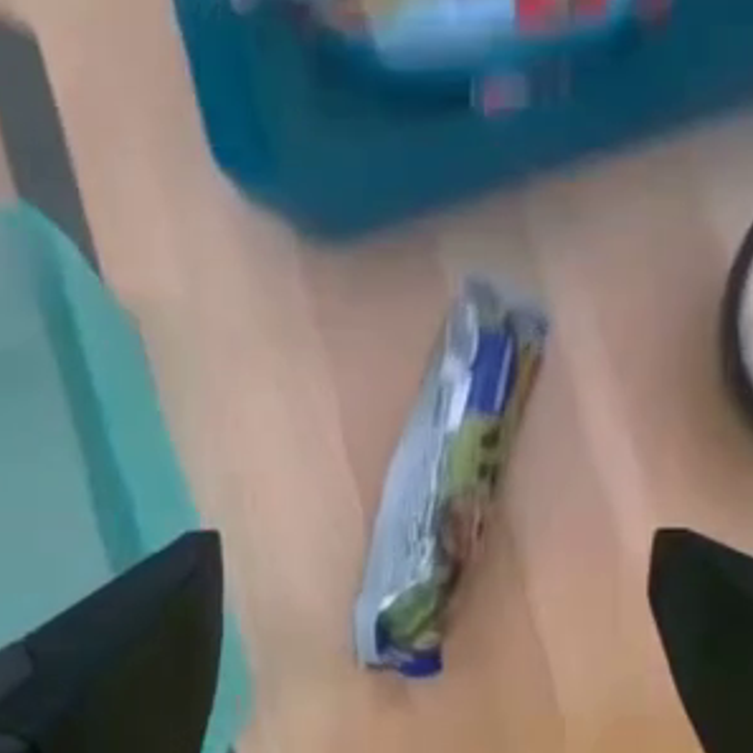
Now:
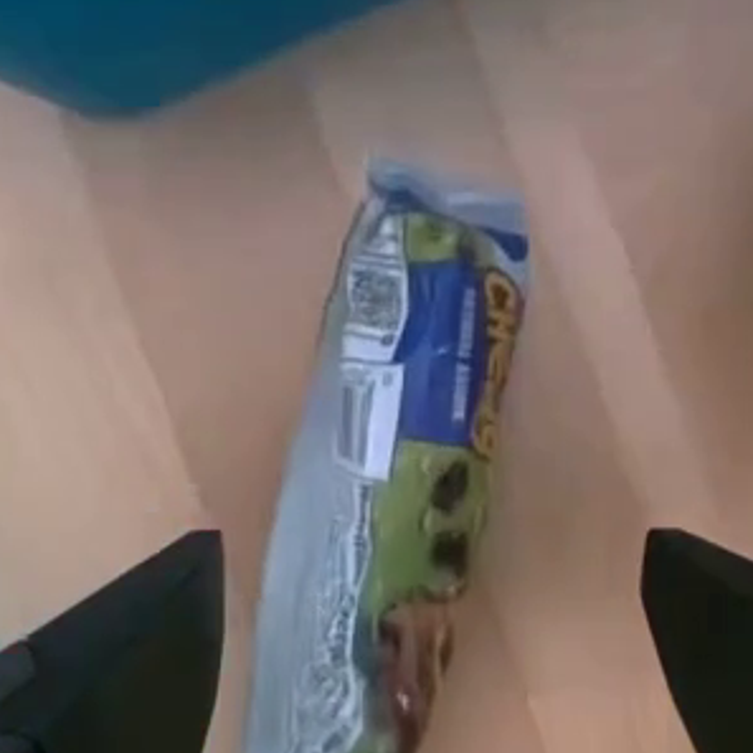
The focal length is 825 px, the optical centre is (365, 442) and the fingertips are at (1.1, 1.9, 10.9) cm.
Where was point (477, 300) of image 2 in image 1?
[513, 347]
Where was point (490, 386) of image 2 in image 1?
[517, 395]
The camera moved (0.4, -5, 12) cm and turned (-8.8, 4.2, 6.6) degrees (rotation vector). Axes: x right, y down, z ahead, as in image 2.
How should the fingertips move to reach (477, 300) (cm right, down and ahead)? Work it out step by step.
In image 1: (513, 347)
Lens distortion: small
With the camera's turn undone = (513, 347) rotated by (8.8, -4.2, -6.6) degrees = (435, 204)
Disparity in y = 204 - 300 = -96 px
Pixels from centre = 204 - 442 = -238 px
Depth = (focal length × move down - pixels from centre × move ahead) / disparity = (825 × (-5) - (-238) × 12) / (-96) = (-4125 - (-2856)) / (-96) = -1269 / (-96) = 13.2 cm
Right of the camera = (x - centre x) × depth / focal length = (477 - 365) × 13.2 / 825 = 1.8 cm
Down from the camera = (y - centre y) × depth / focal length = (300 - 442) × 13.2 / 825 = -2.3 cm
Offset = (right, down, depth) - fingertips = (1.8, -2.3, 13.2) - (1.1, 1.9, 10.9) = (0.7, -4.2, 2.3) cm
Between the fingers? no
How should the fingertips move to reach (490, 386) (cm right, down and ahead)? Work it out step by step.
In image 1: (517, 395)
Lens distortion: small
With the camera's turn undone = (517, 395) rotated by (8.8, -4.2, -6.6) degrees = (444, 253)
Disparity in y = 253 - 386 = -133 px
Pixels from centre = 253 - 442 = -189 px
Depth = (focal length × move down - pixels from centre × move ahead) / disparity = (825 × (-5) - (-189) × 12) / (-133) = (-4125 - (-2268)) / (-133) = -1857 / (-133) = 14.0 cm
Right of the camera = (x - centre x) × depth / focal length = (490 - 365) × 14.0 / 825 = 2.1 cm
Down from the camera = (y - centre y) × depth / focal length = (386 - 442) × 14.0 / 825 = -1.0 cm
Offset = (right, down, depth) - fingertips = (2.1, -1.0, 14.0) - (1.1, 1.9, 10.9) = (1.0, -2.9, 3.1) cm
Between the fingers? no
